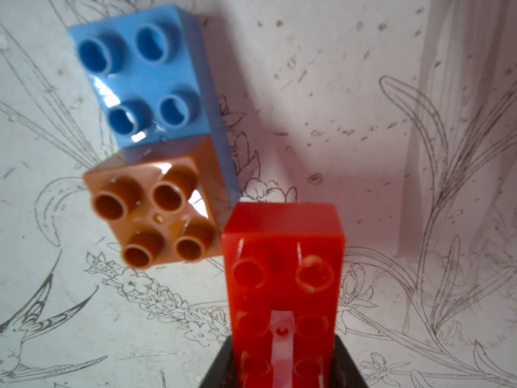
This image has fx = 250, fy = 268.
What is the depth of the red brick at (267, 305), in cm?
6.9
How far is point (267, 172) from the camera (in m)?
0.108
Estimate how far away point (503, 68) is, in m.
0.089
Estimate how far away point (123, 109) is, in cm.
7.3
